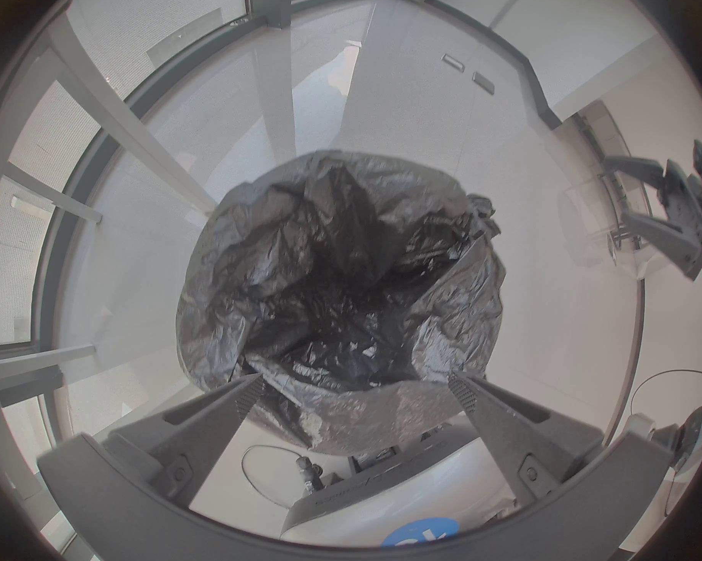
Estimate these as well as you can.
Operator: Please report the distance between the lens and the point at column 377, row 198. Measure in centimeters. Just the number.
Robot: 12.7
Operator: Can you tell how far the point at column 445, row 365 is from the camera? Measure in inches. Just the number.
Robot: 5.7
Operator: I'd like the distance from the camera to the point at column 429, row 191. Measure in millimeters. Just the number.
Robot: 123
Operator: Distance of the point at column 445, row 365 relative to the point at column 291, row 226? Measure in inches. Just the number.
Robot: 6.3
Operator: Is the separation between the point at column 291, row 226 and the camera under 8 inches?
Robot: Yes.
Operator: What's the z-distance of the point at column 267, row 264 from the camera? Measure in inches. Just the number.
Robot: 5.4
